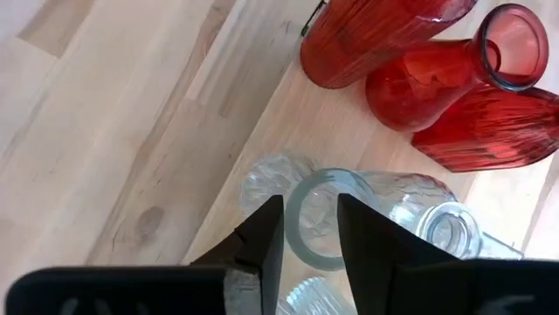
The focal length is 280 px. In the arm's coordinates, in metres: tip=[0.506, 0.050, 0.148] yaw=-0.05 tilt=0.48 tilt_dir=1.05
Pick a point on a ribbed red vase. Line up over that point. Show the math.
Ribbed red vase: pixel (495, 131)
Spot straight below the gripper: (258, 189)
Error right in the image: about 0.140 m
Error up in the image: about 0.041 m
Image right, in the arm's axes = (cos(yaw), sin(yaw)) = (cos(-0.05), sin(-0.05)) = (0.999, -0.050)
Image up, in the arm's axes = (-sin(yaw), cos(yaw)) = (0.050, 0.999)
Move = error right * image right + error up * image up = 0.140 * (0.999, -0.050) + 0.041 * (0.050, 0.999) = (0.142, 0.034) m
New position = tip + move = (0.506, 0.050) + (0.142, 0.034) = (0.648, 0.084) m
Distance to move = sqrt(0.142^2 + 0.034^2) = 0.146 m
Lined up already (within 0.02 m)? 0.146 >= 0.02, so no
